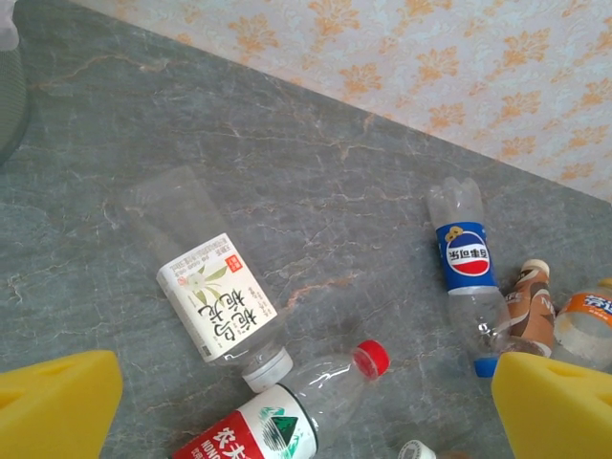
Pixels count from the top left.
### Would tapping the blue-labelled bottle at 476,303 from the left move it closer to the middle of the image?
No.

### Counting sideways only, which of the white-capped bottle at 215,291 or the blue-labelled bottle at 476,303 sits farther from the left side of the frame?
The blue-labelled bottle.

